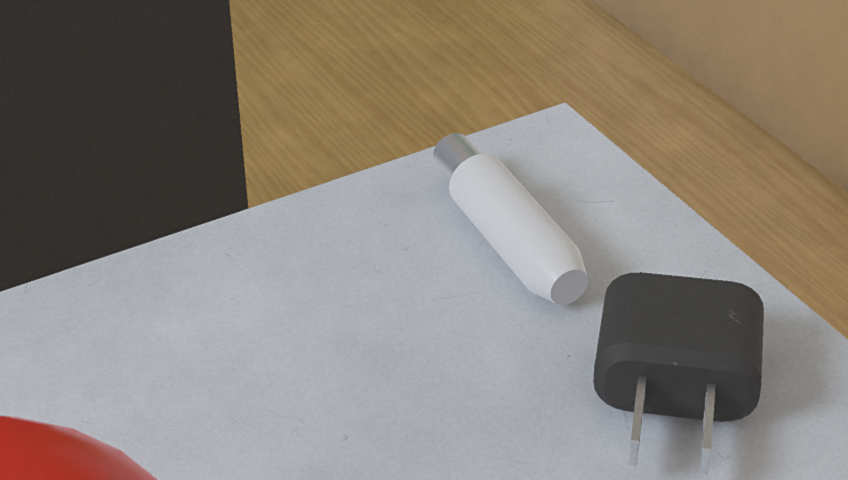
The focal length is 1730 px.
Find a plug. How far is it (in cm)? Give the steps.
Location: (680, 351)
Opposite edges: (594, 365), (761, 381)
Apparent span = sqrt((761 - 594)^2 + (381 - 365)^2) = 168 px
True span ≈ 3.1 cm
Distance = focal length * true span / apparent span = 1730 * 3.1 / 168 = 31.9 cm
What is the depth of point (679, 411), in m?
0.33
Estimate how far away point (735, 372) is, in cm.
31.7
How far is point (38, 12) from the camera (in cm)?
60.3
